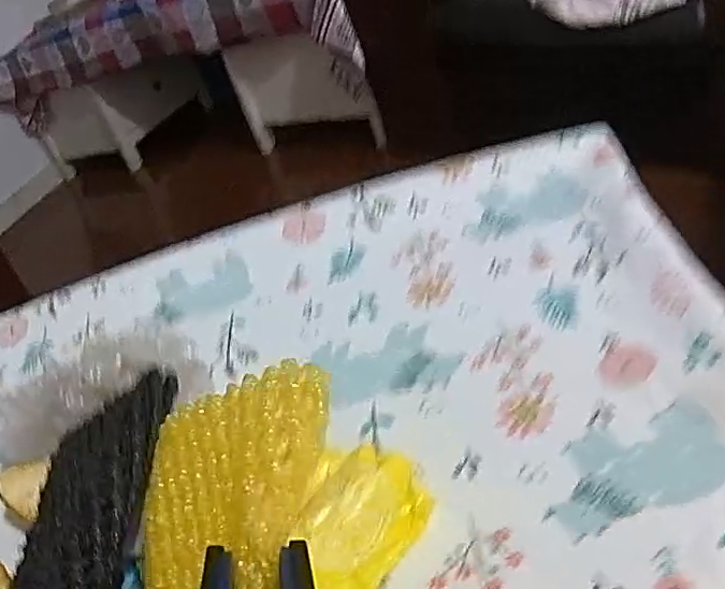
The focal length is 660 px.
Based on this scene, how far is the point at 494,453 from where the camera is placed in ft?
0.706

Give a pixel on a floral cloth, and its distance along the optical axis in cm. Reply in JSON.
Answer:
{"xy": [638, 508], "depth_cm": 18.2}

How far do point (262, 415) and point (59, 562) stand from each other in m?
0.076

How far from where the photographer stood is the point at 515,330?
258 millimetres

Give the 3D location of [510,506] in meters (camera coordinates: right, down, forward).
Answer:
(0.048, 0.064, 0.196)

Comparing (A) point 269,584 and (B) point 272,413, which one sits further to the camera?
(B) point 272,413

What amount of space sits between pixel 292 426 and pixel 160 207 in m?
1.656

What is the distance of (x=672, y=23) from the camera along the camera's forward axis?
975 millimetres

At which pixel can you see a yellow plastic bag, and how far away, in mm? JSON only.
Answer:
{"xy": [370, 508], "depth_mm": 184}

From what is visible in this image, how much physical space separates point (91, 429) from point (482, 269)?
0.179 m

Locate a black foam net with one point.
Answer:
(89,530)

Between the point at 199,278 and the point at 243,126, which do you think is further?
the point at 243,126

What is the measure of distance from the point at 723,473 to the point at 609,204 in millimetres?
154

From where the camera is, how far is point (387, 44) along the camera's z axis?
1.307 metres

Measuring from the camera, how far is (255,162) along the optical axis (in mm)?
1734

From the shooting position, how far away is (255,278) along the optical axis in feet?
1.092

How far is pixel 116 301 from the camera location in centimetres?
34.7

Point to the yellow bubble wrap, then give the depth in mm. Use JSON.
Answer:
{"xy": [229, 465], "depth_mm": 141}

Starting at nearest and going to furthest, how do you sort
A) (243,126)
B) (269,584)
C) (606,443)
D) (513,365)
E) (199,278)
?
(269,584)
(606,443)
(513,365)
(199,278)
(243,126)

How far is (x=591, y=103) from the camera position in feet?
3.771

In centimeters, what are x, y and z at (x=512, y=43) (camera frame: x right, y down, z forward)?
(28.7, -46.7, 114.8)
